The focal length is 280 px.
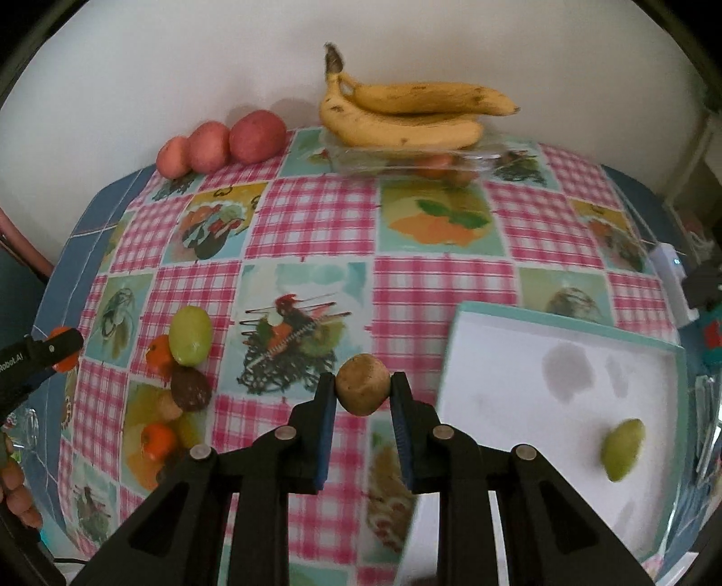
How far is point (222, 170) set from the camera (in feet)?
1.063

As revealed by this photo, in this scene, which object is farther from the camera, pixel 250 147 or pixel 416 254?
pixel 250 147

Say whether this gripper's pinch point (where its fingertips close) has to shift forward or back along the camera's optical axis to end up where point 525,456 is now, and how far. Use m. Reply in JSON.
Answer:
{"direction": "back", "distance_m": 0.067}

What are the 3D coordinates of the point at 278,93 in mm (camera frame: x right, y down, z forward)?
(-118, -315, 299)

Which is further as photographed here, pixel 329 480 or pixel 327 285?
pixel 327 285

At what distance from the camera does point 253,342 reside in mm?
212

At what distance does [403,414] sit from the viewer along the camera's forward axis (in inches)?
3.51

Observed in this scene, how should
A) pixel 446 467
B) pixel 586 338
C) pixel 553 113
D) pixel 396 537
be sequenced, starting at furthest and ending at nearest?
pixel 553 113 → pixel 586 338 → pixel 396 537 → pixel 446 467

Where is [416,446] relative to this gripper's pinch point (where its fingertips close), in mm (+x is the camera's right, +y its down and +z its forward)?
(16, 5, -54)

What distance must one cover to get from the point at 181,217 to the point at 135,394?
217 millimetres

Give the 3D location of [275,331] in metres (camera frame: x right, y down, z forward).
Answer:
(-0.068, 0.017, 0.214)

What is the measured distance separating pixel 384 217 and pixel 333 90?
0.144 m

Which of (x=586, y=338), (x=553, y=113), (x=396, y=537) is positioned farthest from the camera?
(x=553, y=113)

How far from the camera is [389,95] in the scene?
0.701 feet

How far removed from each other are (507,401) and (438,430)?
12.9 centimetres

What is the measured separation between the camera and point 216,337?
0.708 ft

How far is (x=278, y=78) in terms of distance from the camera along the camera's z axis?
27.7cm

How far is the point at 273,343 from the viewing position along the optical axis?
0.690ft

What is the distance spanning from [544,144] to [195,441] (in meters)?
0.569

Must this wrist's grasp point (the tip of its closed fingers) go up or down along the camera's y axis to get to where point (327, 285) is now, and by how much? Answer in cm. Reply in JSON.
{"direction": "up", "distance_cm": 5.6}

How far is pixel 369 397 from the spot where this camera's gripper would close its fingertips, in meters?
0.023

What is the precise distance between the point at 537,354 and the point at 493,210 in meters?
0.148

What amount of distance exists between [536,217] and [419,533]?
12.03 inches

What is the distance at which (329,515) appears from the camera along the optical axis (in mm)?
153

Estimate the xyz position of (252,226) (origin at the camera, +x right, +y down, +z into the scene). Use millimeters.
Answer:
(-110, -85, 259)

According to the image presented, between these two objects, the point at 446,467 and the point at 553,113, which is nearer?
the point at 446,467

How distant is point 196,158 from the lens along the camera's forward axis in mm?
290
